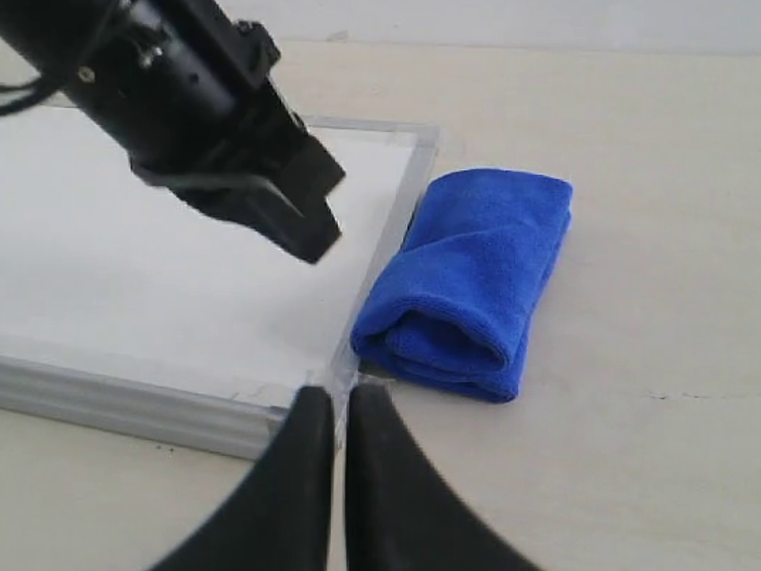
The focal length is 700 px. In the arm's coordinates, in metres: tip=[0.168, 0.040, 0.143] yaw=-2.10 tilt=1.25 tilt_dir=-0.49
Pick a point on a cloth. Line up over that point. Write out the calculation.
Cloth: pixel (474, 284)
Where the gripper would land: below the picture
Error right in the picture ≈ 0.046 m
Error up in the picture ≈ 0.132 m
Picture right, in the arm's axes = (cos(yaw), sin(yaw)) = (cos(-2.10), sin(-2.10)) = (-0.505, -0.863)
Picture up, in the arm's axes = (-sin(yaw), cos(yaw)) = (0.863, -0.505)
Move = error right × picture right + error up × picture up = 0.046 × (-0.505, -0.863) + 0.132 × (0.863, -0.505) = (0.091, -0.106) m
New position = tip + move = (0.168, 0.040) + (0.091, -0.106) = (0.259, -0.066) m
Length of the move = √(0.091² + (-0.106)²) = 0.140 m
Lined up before the move (within 0.02 m)? 0.140 ≥ 0.02, so no
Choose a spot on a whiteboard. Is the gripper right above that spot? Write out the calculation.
Whiteboard: pixel (78, 250)
Where the gripper would land: below the picture
Error right in the picture ≈ -0.143 m
Error up in the picture ≈ 0.206 m
Picture right, in the arm's axes = (cos(yaw), sin(yaw)) = (cos(-2.10), sin(-2.10)) = (-0.505, -0.863)
Picture up, in the arm's axes = (-sin(yaw), cos(yaw)) = (0.863, -0.505)
Move = error right × picture right + error up × picture up = -0.143 × (-0.505, -0.863) + 0.206 × (0.863, -0.505) = (0.250, 0.019) m
New position = tip + move = (0.168, 0.040) + (0.250, 0.019) = (0.418, 0.059) m
Length of the move = √(0.250² + 0.019²) = 0.251 m
Lined up (within 0.02 m)? 0.251 ≥ 0.02, so no
